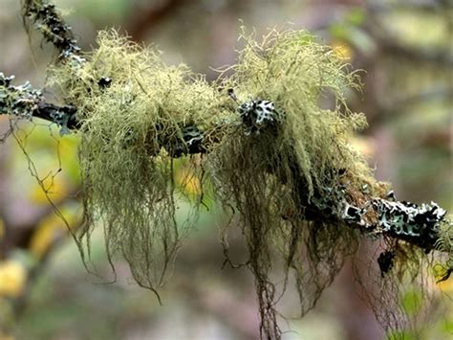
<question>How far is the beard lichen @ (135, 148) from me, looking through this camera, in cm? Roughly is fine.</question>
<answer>60 centimeters</answer>
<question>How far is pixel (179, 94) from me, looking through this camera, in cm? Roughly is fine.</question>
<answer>61 centimeters</answer>
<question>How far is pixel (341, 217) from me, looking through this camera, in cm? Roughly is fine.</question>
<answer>60 centimeters</answer>
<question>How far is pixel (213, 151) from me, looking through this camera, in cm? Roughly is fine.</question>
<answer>59 centimeters</answer>
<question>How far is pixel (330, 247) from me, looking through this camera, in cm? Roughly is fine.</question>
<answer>64 centimeters</answer>
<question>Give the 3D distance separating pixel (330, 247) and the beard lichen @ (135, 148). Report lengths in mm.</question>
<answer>123 millimeters</answer>
